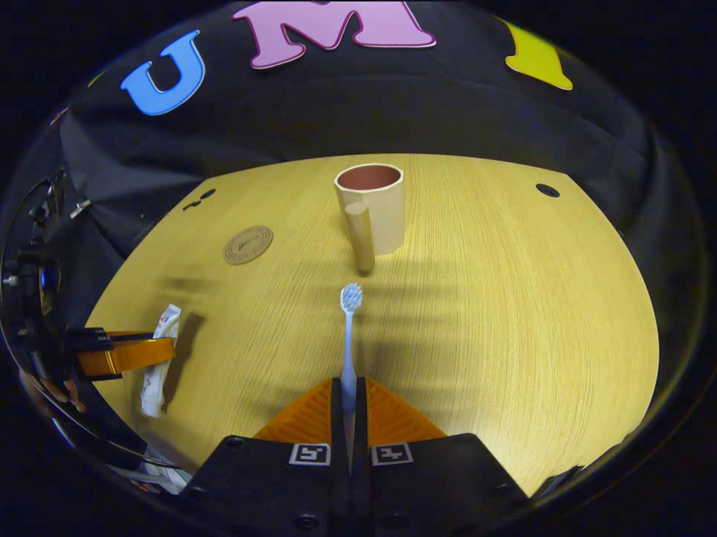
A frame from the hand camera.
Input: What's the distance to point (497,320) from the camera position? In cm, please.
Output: 20.0 cm
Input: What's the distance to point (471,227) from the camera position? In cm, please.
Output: 29.5 cm
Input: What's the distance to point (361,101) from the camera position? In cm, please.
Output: 38.6 cm
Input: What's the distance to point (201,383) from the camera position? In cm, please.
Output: 19.2 cm
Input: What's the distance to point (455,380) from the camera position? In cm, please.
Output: 17.0 cm
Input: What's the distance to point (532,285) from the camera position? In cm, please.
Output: 21.8 cm
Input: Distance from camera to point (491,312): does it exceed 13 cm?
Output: yes
